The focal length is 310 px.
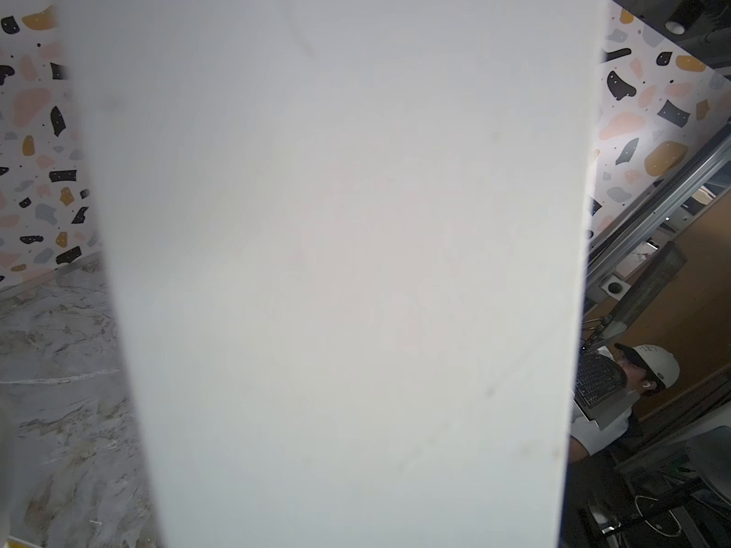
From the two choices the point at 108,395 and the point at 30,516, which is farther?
the point at 108,395

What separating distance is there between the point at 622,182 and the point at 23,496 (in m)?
1.139

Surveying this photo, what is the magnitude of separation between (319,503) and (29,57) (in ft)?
2.492

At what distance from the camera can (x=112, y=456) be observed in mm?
498

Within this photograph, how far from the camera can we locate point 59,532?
1.349ft

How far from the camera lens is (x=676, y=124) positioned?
1.951 feet

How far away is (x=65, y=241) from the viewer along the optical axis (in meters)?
0.703

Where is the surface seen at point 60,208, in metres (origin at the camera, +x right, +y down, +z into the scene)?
(-0.638, -0.128, 0.658)

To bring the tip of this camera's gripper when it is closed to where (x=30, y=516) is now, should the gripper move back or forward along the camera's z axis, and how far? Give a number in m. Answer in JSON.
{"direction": "forward", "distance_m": 0.316}

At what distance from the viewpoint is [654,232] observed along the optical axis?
658mm

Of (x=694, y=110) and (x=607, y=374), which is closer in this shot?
(x=694, y=110)

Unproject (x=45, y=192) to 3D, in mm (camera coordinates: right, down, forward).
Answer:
(-623, -149, 613)

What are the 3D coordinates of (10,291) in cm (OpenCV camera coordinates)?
(-69.1, 3.2, 60.7)

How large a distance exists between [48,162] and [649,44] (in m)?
1.116

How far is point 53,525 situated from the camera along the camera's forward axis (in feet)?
1.353

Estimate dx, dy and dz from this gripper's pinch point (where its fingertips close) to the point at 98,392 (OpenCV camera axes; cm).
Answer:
(-48.3, 14.6, 46.1)

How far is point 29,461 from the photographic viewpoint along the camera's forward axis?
448 mm

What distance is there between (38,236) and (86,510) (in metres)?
0.517

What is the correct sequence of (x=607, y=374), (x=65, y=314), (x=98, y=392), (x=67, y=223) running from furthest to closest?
(x=607, y=374), (x=67, y=223), (x=65, y=314), (x=98, y=392)

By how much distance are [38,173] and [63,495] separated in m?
0.526

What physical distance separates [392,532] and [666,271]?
74.4 cm

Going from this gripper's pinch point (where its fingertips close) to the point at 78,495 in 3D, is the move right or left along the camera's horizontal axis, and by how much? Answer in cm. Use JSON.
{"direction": "left", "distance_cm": 42.3}

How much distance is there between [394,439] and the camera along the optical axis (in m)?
0.059

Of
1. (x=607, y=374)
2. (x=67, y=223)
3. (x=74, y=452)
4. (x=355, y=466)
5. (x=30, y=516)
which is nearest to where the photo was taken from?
(x=355, y=466)

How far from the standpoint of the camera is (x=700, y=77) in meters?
0.564

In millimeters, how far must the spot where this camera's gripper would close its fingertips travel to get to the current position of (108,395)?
680

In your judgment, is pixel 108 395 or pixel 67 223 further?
pixel 67 223
